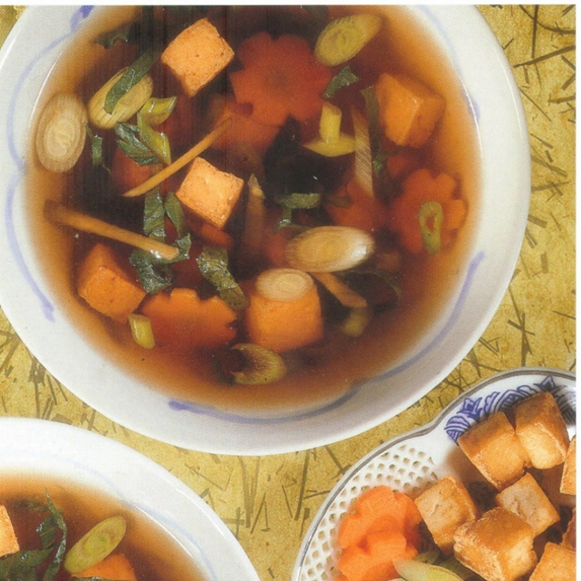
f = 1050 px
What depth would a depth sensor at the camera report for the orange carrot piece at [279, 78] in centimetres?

29.9 cm

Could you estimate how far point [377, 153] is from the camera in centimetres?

30.0 cm

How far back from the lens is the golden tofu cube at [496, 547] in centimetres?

30.2 cm

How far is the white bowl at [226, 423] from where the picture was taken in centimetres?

30.2 cm

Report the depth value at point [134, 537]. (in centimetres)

32.2 cm

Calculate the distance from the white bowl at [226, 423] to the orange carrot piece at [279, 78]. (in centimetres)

9.9 cm

